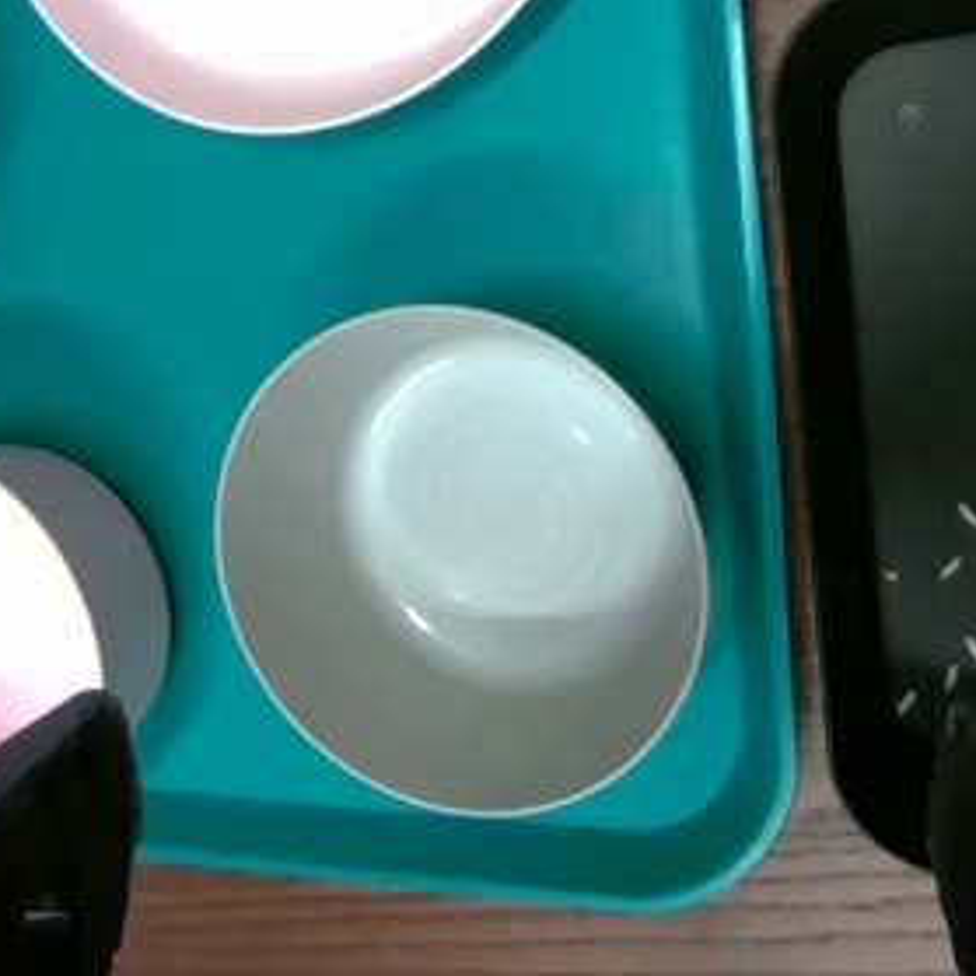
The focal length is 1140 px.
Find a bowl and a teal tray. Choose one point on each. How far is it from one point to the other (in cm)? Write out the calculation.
Bowl: at (463, 561), depth ≈ 30.5 cm
Teal tray: at (145, 246), depth ≈ 33.2 cm
Offset across the image ≈ 12.8 cm
Depth offset = 33.2 - 30.5 = 2.7 cm
Distance = sqrt(offset across the image^2 + depth offset^2) = sqrt(12.8^2 + 2.7^2) = 13.1 cm
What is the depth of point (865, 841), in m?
0.28
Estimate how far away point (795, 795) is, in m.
0.28
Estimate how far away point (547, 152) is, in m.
0.29
